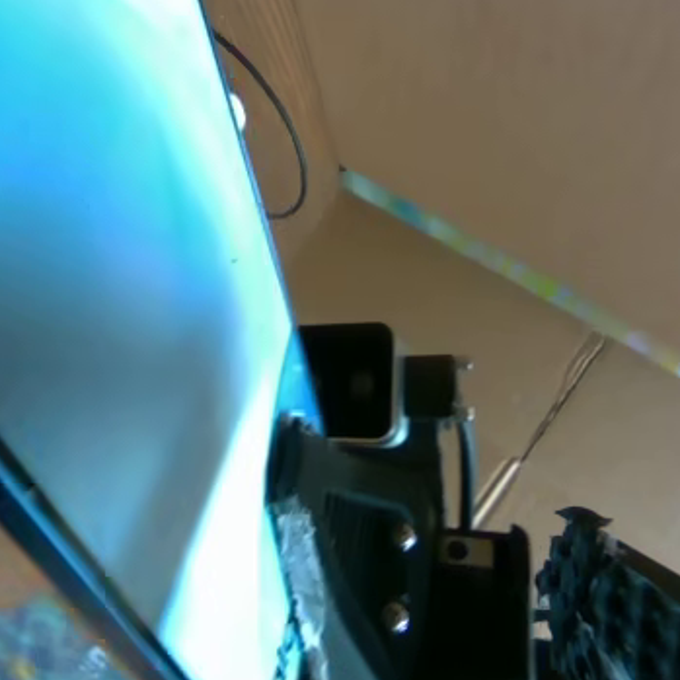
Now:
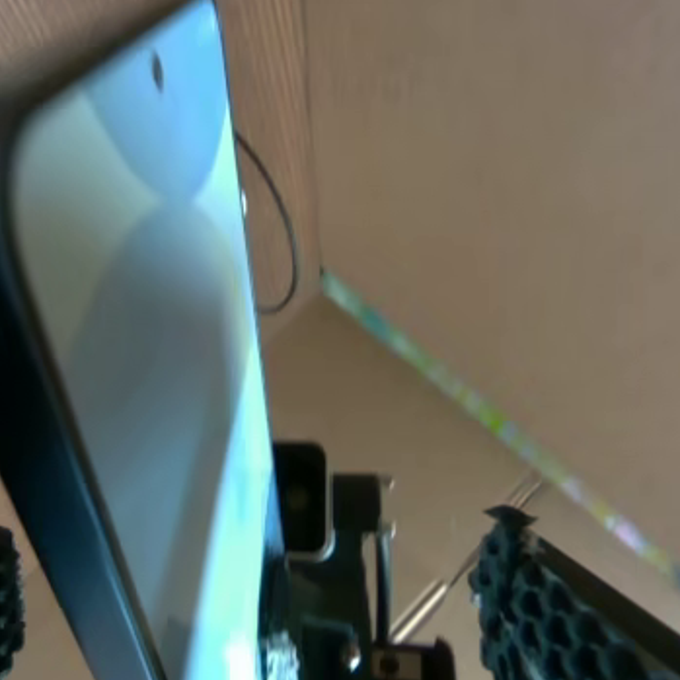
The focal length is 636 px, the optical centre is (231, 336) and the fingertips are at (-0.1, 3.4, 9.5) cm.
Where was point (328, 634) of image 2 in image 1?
[373, 510]
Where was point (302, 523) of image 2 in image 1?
[365, 409]
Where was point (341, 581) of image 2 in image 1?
[410, 468]
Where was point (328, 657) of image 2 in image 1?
[376, 537]
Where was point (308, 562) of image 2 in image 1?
[368, 446]
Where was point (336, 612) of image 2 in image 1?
[382, 490]
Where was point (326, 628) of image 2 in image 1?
[368, 504]
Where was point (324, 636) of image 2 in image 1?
[368, 511]
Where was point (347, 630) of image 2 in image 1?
[400, 510]
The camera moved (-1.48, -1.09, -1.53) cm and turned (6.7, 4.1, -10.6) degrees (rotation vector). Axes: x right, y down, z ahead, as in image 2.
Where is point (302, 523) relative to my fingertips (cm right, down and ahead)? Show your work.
In image 1: (365, 409)
Lens distortion: small
Without the rotation = (365, 409) rotated by (-6.7, -4.1, 10.6) degrees = (298, 504)
Shift in y = 504 − 523 = -19 px
Pixels from centre = 504 − 336 = 168 px
Depth = (focal length × move down − pixels from centre × move ahead) / shift = (636 × (-1.09) − 168 × (-1.53)) / (-19) = (-693.24 − (-257.04)) / (-19) = -436.2 / (-19) = 23.0 cm
Right of the camera = (x − centre x) × depth / focal length = (302 − 231) × 23.0 / 636 = 2.6 cm
Down from the camera = (y − centre y) × depth / focal length = (523 − 336) × 23.0 / 636 = 6.8 cm
Offset = (right, down, depth) − fingertips = (2.6, 6.8, 23.0) − (-0.1, 3.4, 9.5) = (2.7, 3.4, 13.5) cm
Between the fingers? no
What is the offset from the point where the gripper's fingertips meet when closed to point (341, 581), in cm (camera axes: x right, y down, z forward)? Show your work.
In image 1: (410, 468)
Lens distortion: small
Without the rotation = (410, 468) rotated by (-6.7, -4.1, 10.6) degrees = (333, 572)
Shift in y = 572 − 581 = -9 px, too small to triangulate
Depth ≈ 22.1 cm
Right of the camera = (x − centre x) × depth / focal length = (341 − 231) × 22.1 / 636 = 3.8 cm
Down from the camera = (y − centre y) × depth / focal length = (581 − 336) × 22.1 / 636 = 8.5 cm
Offset = (right, down, depth) − fingertips = (3.8, 8.5, 22.1) − (-0.1, 3.4, 9.5) = (3.9, 5.1, 12.6) cm
Between the fingers? no
